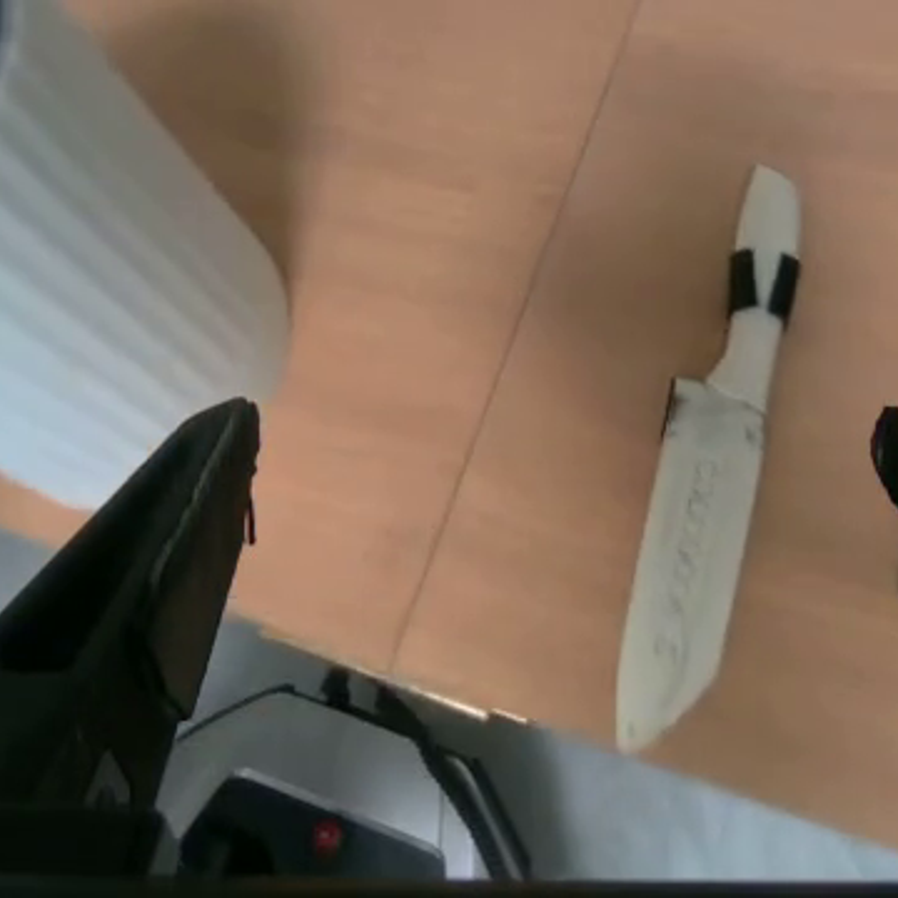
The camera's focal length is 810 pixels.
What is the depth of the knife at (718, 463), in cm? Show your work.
Real span ~ 4.4 cm
Opposite edges: (659, 451), (759, 472)
Span in the image = sqrt((759 - 659)**2 + (472 - 451)**2) = 102 px
Depth = focal length * real span / span in the image = 810 * 4.4 / 102 = 34.9 cm
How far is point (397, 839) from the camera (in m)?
1.067
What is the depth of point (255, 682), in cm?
115.6
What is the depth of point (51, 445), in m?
0.317
